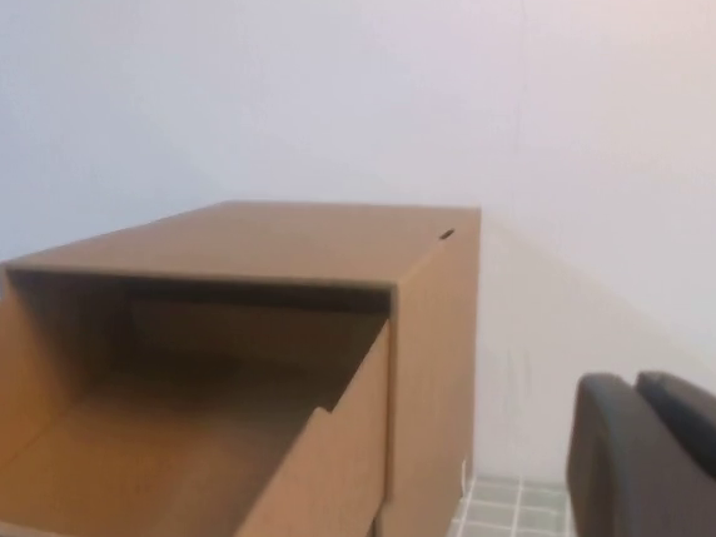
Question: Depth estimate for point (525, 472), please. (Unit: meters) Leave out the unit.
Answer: 0.769

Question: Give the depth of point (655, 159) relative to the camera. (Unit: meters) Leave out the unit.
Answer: 0.660

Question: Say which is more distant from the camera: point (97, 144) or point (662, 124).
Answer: point (97, 144)

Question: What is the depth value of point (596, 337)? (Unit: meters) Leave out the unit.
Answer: 0.705

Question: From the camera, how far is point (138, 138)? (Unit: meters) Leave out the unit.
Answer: 0.805

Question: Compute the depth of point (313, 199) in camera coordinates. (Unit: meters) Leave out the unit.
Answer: 0.761

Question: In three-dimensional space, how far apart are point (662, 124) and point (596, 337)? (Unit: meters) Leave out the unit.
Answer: 0.196

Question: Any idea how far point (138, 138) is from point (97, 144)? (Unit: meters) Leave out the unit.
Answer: 0.052

